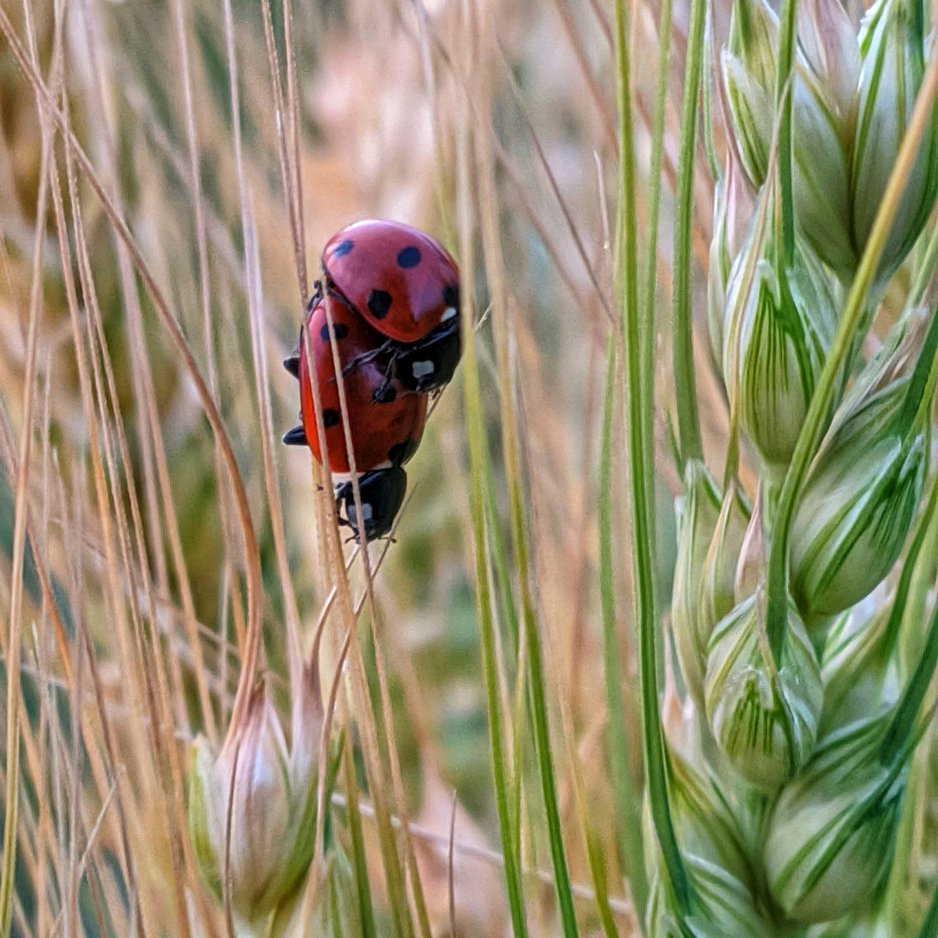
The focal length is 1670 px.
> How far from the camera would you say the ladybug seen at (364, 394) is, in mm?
64
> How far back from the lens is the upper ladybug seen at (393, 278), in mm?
66
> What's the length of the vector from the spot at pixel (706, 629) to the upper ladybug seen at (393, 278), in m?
0.024
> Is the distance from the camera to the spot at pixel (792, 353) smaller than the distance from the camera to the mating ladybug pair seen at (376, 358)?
yep
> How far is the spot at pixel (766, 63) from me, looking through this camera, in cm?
4.6
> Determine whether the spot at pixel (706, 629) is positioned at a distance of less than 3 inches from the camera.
yep
